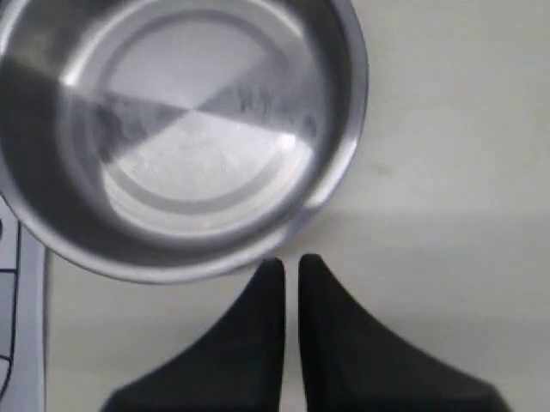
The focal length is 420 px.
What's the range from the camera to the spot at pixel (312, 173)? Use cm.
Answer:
21.7 cm
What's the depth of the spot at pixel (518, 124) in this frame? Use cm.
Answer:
22.1 cm
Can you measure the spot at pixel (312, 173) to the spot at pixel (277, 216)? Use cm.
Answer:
2.9 cm
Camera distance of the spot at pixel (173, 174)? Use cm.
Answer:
23.4 cm
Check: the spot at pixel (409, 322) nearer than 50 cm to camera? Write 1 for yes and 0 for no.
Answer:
1
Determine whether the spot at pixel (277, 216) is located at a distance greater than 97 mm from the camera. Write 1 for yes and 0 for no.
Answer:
1
